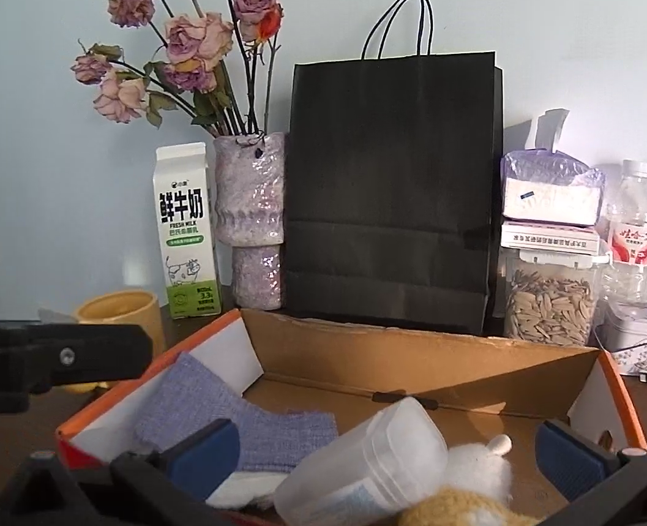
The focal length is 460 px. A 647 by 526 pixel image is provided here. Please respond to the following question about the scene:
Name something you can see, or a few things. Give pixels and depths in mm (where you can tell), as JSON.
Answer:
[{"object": "yellow-white toy", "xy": [474, 499], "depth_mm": 188}, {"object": "cloth", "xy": [242, 425]}, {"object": "box", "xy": [419, 352], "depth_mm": 365}, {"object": "clear container", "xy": [364, 471]}]

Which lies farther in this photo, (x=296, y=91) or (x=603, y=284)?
(x=296, y=91)

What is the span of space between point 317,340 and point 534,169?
262 mm

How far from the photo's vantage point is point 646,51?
416mm

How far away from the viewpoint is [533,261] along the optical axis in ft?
1.397

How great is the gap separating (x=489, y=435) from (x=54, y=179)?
1.108 metres

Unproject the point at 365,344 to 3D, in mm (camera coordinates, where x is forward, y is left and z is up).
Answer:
(382, -35, -69)

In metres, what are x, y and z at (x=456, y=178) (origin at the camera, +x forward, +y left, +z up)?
(0.465, -0.139, 0.092)

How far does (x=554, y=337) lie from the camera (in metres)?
0.440

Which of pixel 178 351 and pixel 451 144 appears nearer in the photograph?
pixel 178 351

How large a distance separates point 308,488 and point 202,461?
13.3 cm

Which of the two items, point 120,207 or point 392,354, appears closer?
point 392,354

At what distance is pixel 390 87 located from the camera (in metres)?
0.489

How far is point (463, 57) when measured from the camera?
0.430m

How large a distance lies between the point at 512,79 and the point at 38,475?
0.591 m

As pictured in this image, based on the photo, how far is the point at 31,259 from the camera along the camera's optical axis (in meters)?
1.132

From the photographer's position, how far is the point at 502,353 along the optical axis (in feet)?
1.108

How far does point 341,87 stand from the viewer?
516 millimetres
